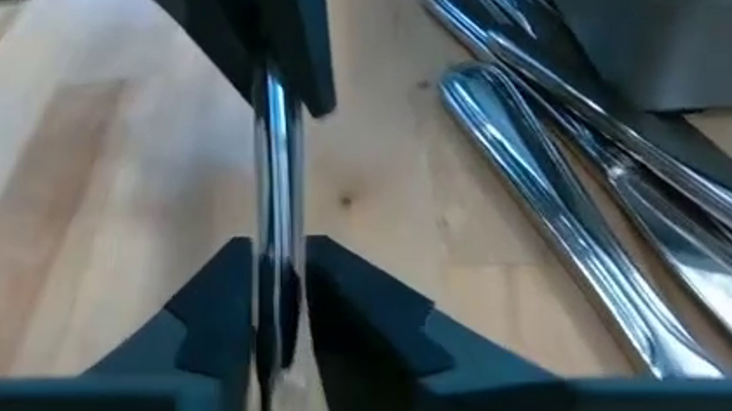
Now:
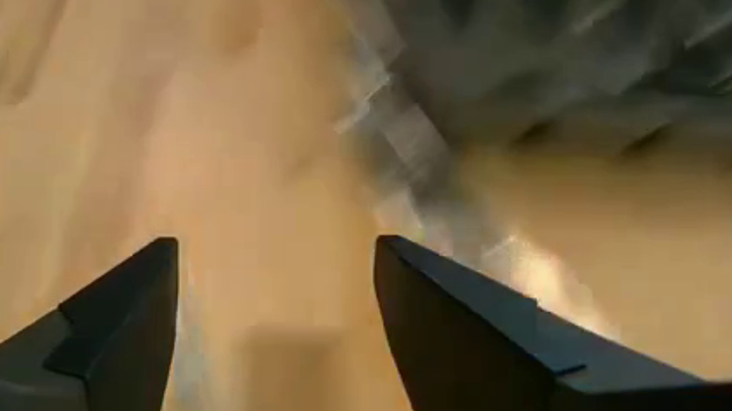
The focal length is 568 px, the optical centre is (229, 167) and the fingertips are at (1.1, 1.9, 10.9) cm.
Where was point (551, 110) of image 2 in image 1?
out of view
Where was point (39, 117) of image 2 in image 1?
out of view
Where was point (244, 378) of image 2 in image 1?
out of view
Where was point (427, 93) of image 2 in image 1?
[596, 10]
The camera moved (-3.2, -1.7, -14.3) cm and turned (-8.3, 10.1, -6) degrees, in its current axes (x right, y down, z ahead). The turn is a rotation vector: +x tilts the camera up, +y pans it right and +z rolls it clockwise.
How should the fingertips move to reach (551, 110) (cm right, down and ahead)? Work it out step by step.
Same point in image 1: out of view, so can't triangulate
Depth by eye ≈ 27.6 cm
Right of the camera ≈ 15.8 cm
Down from the camera ≈ -2.8 cm
Offset = (right, down, depth) - fingertips = (15.8, -2.8, 27.6) - (1.1, 1.9, 10.9) = (14.7, -4.7, 16.7) cm
Would closing now pinch that exact spot? no
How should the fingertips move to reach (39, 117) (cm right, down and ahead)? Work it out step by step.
Same point in image 1: out of view, so can't triangulate
Depth by eye ≈ 31.5 cm
Right of the camera = (x - centre x) * depth / focal length = (39 - 229) * 31.5 / 568 = -10.5 cm
Down from the camera = (y - centre y) * depth / focal length = (117 - 167) * 31.5 / 568 = -2.8 cm
Offset = (right, down, depth) - fingertips = (-10.5, -2.8, 31.5) - (1.1, 1.9, 10.9) = (-11.6, -4.7, 20.6) cm
Would closing now pinch that exact spot? no
